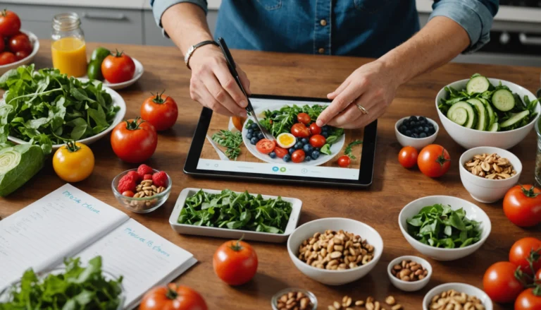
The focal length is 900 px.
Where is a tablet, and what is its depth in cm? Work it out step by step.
Position in the image: (281, 164)
Edge pixels: (192, 141), (374, 151)
Apparent span = √((374 - 192)² + (151 - 141)²) = 182 px
Physical span ≈ 25.2 cm
Depth = focal length · physical span / apparent span = 900 · 25.2 / 182 = 124.6 cm
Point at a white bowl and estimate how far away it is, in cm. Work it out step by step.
Position in the image: (103, 133)
Edge pixels: (15, 142), (125, 109)
Apparent span = √((125 - 15)² + (142 - 109)²) = 115 px
Physical span ≈ 16.6 cm
Depth = focal length · physical span / apparent span = 900 · 16.6 / 115 = 129.9 cm
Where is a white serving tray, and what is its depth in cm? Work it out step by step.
Position in the image: (232, 231)
Edge pixels: (169, 217), (296, 224)
Apparent span = √((296 - 169)² + (224 - 217)²) = 127 px
Physical span ≈ 15.6 cm
Depth = focal length · physical span / apparent span = 900 · 15.6 / 127 = 110.6 cm
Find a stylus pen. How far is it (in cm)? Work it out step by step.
Position in the image: (241, 88)
Edge pixels: (218, 37), (270, 140)
Apparent span = √((270 - 218)² + (140 - 37)²) = 115 px
Physical span ≈ 16.1 cm
Depth = focal length · physical span / apparent span = 900 · 16.1 / 115 = 126.0 cm
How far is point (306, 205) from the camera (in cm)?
117.1
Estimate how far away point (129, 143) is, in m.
1.22
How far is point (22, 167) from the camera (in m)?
1.17
